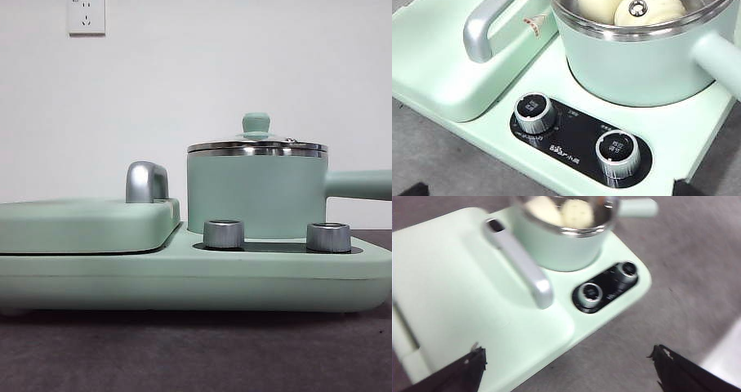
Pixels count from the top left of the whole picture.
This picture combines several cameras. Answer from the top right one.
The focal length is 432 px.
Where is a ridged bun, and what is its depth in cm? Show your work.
Position in the image: (649, 7)
Opposite edges: (617, 9), (682, 5)
Size in pixels = sqrt((682 - 617)**2 + (9 - 5)**2) = 65 px
True size ~ 5.3 cm
Depth = focal length * true size / size in pixels = 432 * 5.3 / 65 = 35.2 cm
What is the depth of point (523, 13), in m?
0.42
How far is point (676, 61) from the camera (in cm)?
32.6
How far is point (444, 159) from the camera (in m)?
0.45
